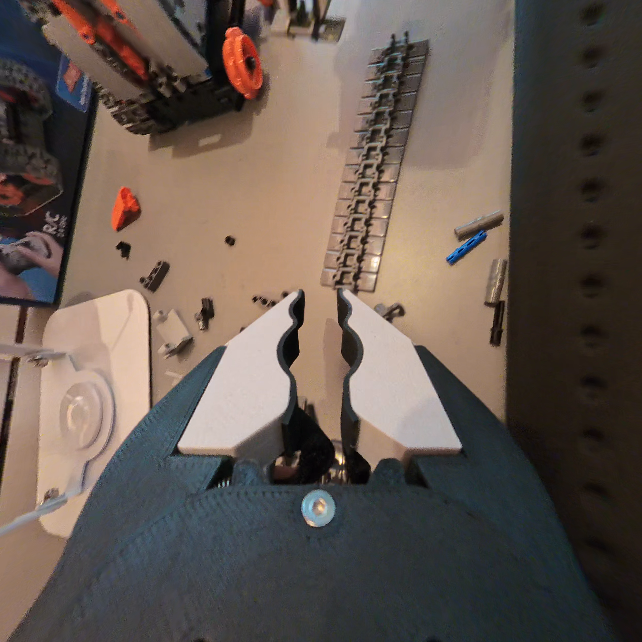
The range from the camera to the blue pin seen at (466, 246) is 0.153 m.
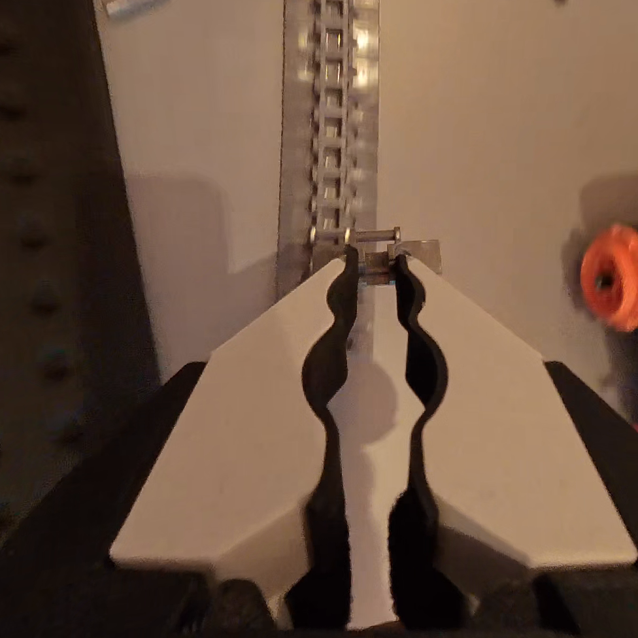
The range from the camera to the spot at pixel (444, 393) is 0.087 m.
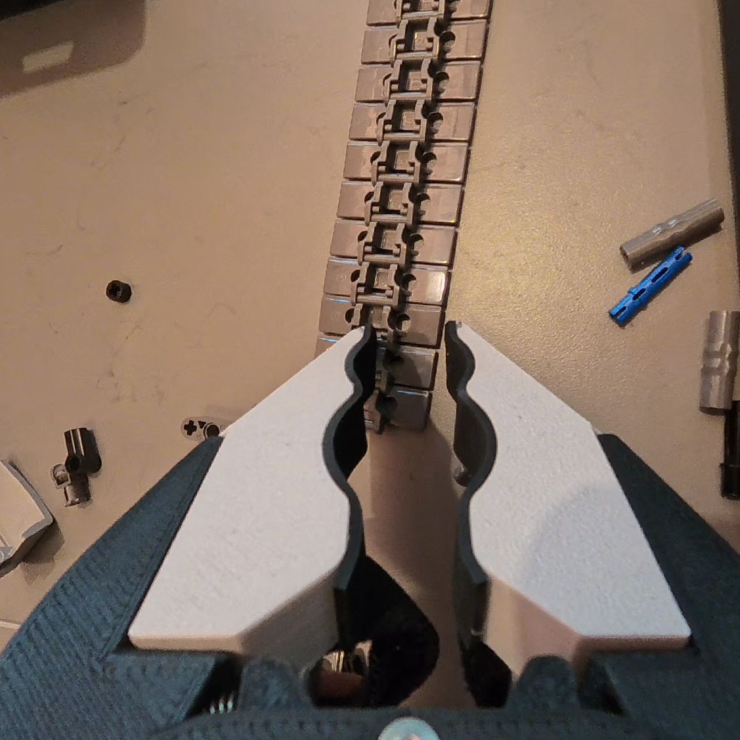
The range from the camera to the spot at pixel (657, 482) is 0.080 m.
